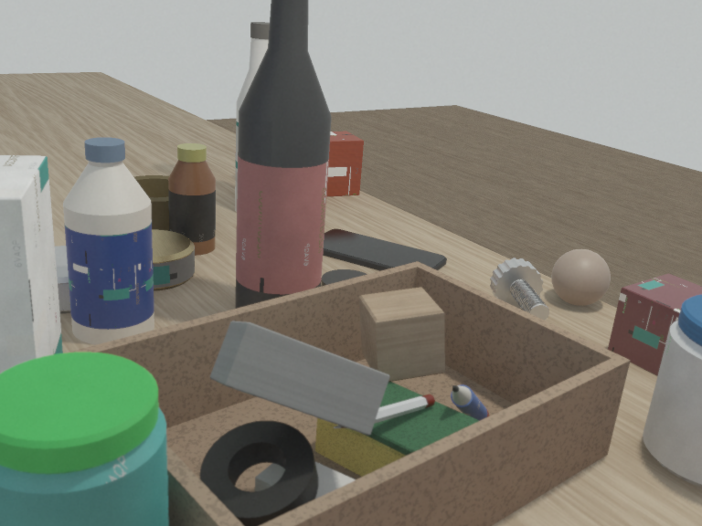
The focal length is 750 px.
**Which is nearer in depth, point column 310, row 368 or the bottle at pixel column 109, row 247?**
Closer: point column 310, row 368

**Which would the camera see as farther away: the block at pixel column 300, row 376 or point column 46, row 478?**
The block at pixel column 300, row 376 is the farther one.

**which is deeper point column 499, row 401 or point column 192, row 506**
That would be point column 499, row 401.

